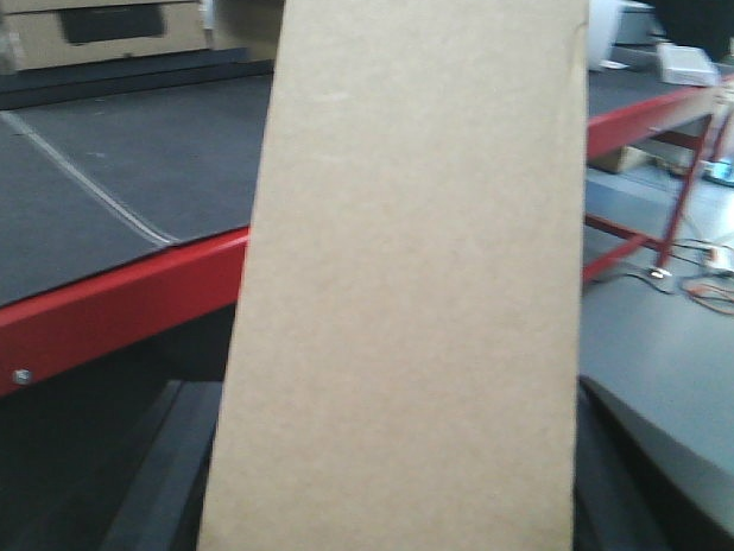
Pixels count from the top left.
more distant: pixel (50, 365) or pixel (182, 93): pixel (182, 93)
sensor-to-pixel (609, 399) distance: 4 inches
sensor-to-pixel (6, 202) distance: 37 inches
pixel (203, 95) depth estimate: 60 inches
